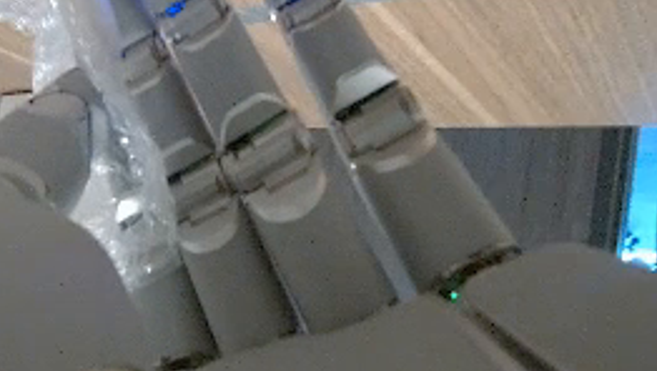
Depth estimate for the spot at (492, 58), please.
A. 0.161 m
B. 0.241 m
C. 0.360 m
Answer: C
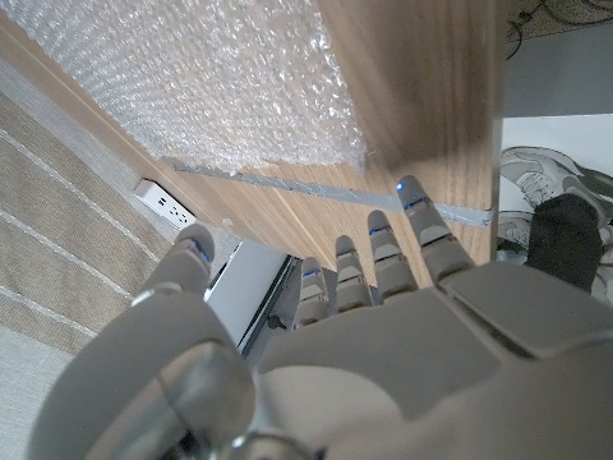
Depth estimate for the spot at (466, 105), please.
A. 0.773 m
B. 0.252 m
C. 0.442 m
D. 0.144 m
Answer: D
